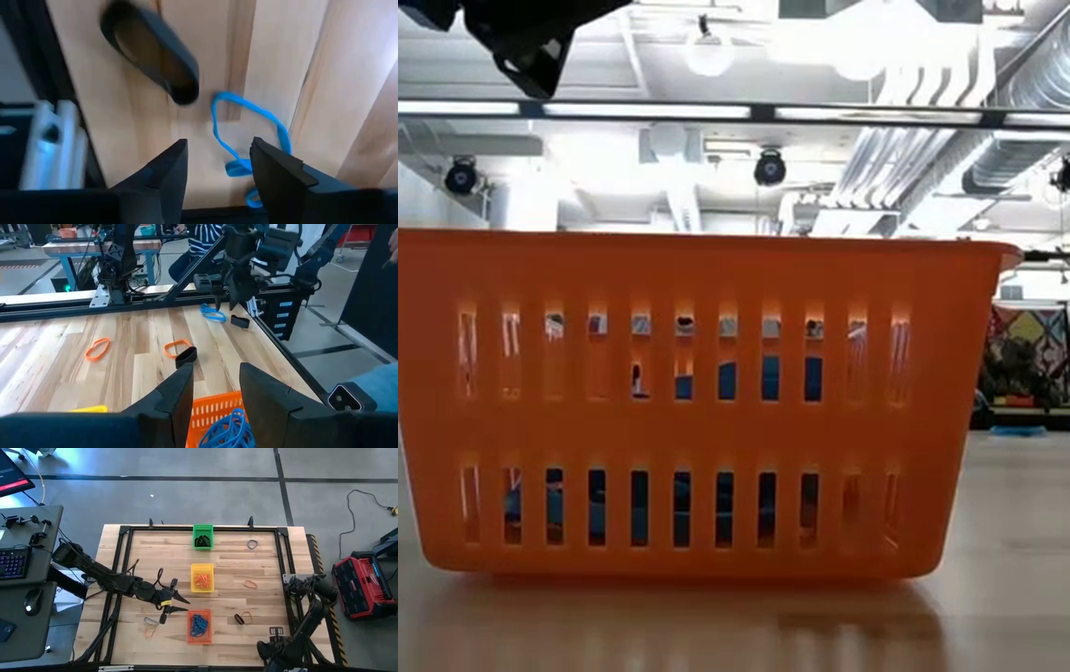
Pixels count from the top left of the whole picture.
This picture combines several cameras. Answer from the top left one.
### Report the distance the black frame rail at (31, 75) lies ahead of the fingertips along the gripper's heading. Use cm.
0.7 cm.

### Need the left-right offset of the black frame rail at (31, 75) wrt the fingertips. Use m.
Left 0.099 m.

